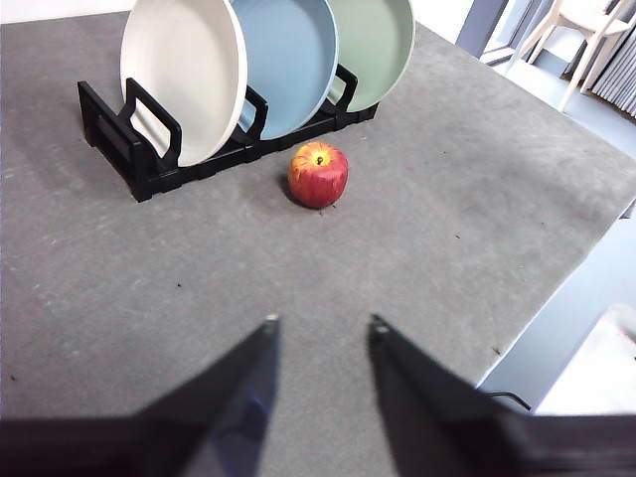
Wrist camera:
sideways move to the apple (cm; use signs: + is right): -0.7
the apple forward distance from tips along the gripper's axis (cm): 39.4
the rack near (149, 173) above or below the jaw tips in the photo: above
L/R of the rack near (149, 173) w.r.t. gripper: left
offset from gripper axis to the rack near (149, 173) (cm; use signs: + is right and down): -18.9, 3.2
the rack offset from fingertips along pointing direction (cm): 36.7
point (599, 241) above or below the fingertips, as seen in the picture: above
